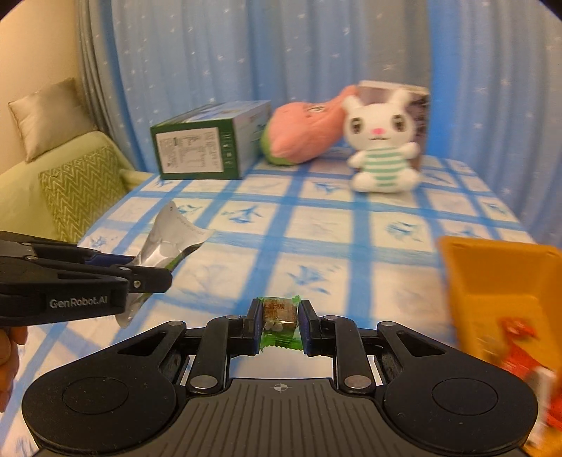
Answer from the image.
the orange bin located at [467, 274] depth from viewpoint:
23.7 cm
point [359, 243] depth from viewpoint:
33.4 cm
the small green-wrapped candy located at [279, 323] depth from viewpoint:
12.8 cm
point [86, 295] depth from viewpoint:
9.4 cm
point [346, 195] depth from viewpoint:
43.3 cm
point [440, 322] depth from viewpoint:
22.9 cm
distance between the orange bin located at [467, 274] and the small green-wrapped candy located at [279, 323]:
23.5 cm
